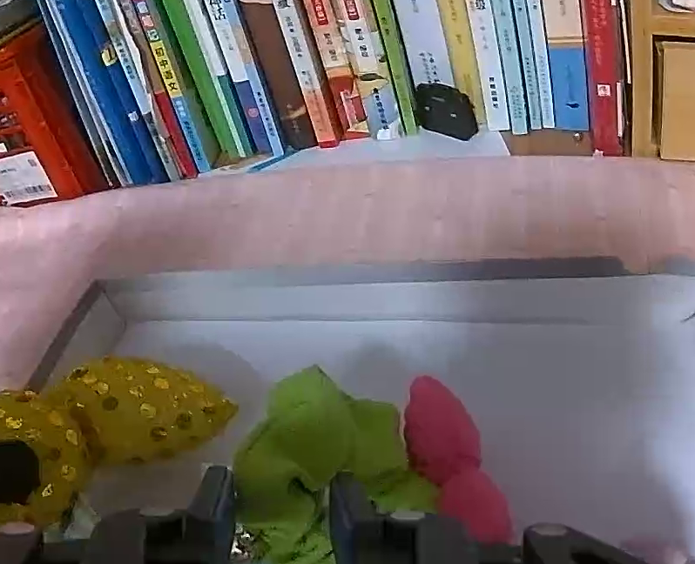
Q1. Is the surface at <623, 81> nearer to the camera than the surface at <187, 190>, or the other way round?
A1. The surface at <623, 81>

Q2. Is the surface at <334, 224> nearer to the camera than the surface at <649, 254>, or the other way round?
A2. The surface at <649, 254>

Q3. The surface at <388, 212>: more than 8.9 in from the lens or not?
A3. Yep

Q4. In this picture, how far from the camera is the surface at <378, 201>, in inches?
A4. 14.8 in

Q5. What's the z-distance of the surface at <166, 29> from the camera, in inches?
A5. 15.7 in

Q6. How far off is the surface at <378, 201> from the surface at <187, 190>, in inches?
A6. 5.5 in

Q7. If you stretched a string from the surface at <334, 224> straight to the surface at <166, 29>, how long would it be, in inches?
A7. 7.1 in

